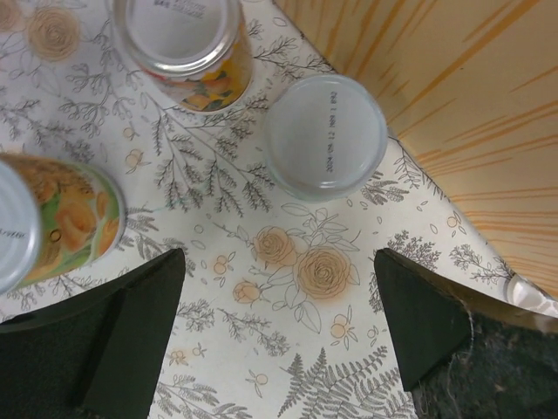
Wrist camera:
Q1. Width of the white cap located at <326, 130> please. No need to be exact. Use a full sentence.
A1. A grasp on the white cap located at <326, 130> requires a jaw opening of about 6 cm.

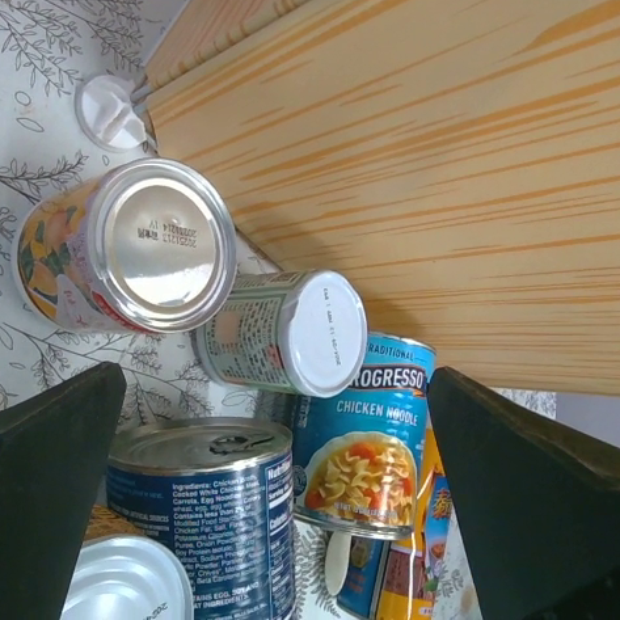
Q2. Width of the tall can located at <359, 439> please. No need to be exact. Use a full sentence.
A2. A grasp on the tall can located at <359, 439> requires a jaw opening of about 8 cm.

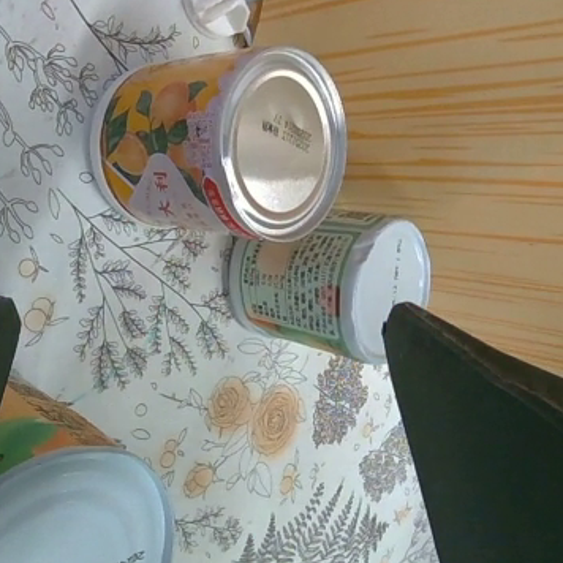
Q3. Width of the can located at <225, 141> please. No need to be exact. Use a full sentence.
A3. A grasp on the can located at <225, 141> requires a jaw opening of about 6 cm.

